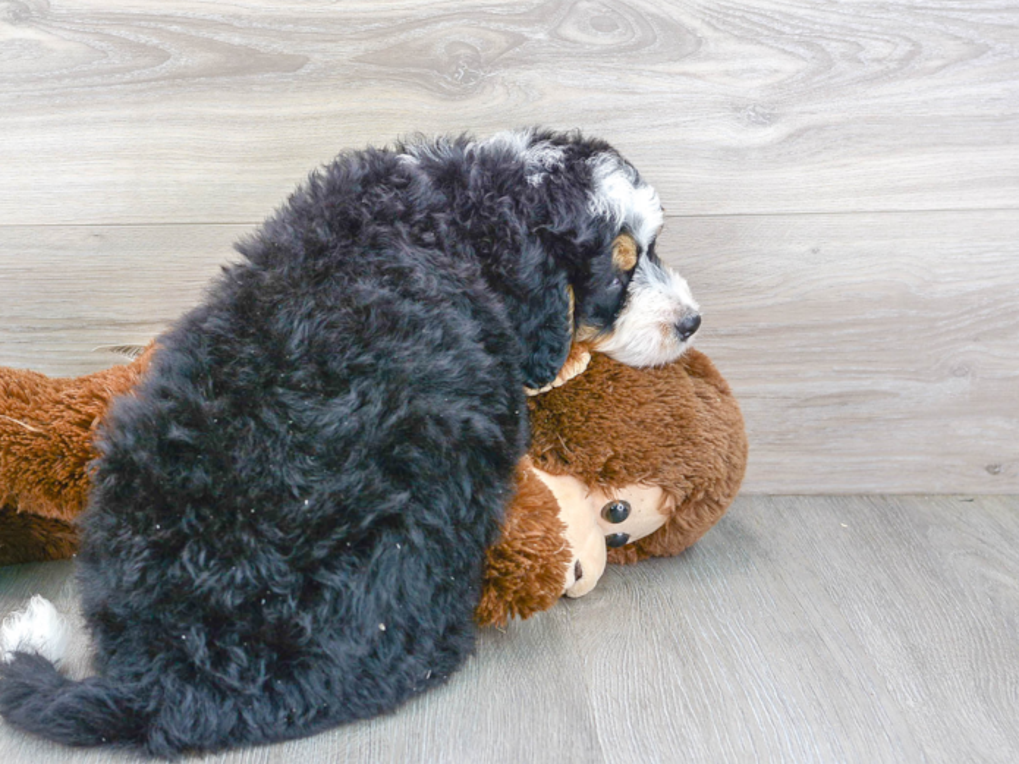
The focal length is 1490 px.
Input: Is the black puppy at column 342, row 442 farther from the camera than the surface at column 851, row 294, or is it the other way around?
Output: The surface at column 851, row 294, I'd say.
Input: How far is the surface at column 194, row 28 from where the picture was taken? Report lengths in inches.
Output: Around 36.3 in.
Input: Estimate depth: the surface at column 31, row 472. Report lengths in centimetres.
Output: I'd estimate 84.5 cm.
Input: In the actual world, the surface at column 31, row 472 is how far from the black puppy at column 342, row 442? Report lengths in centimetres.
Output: My estimate is 21.3 cm.
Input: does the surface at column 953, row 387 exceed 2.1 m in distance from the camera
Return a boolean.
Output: False
